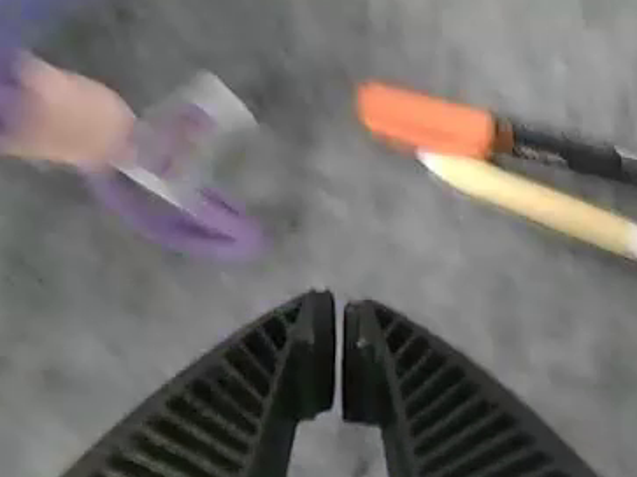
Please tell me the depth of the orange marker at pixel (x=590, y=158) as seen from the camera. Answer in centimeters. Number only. 23.9
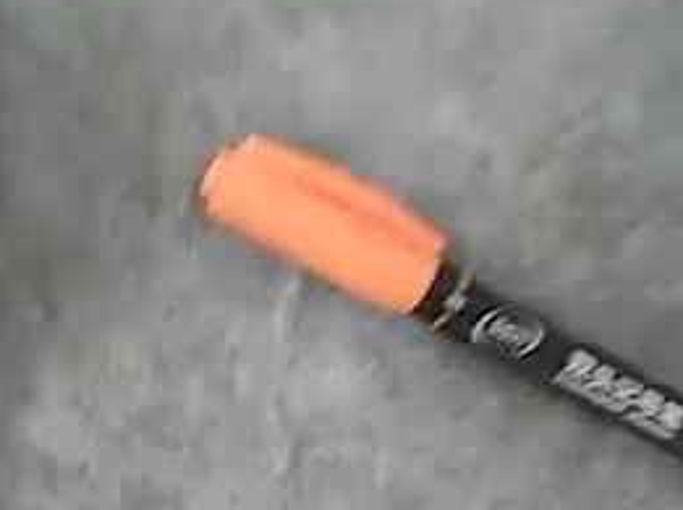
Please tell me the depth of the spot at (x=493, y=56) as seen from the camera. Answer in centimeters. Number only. 20.8
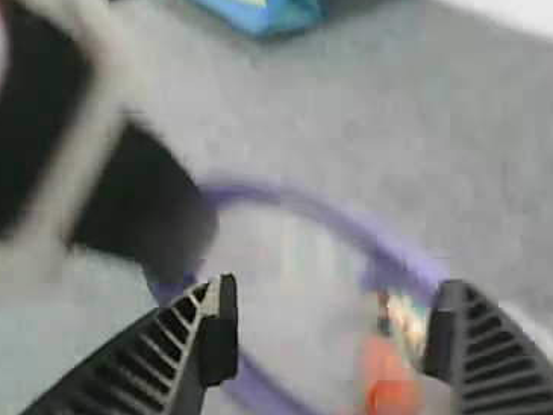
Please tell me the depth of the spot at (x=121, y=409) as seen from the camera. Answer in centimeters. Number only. 9.2
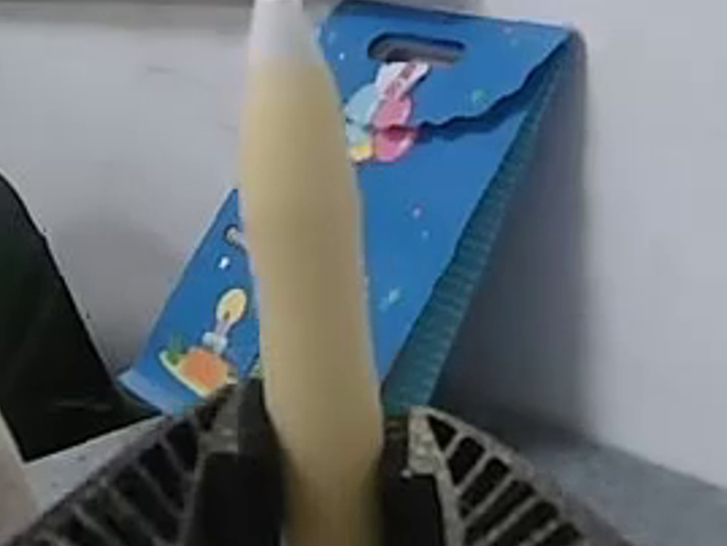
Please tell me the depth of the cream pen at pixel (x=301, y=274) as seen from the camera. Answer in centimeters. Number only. 11.2
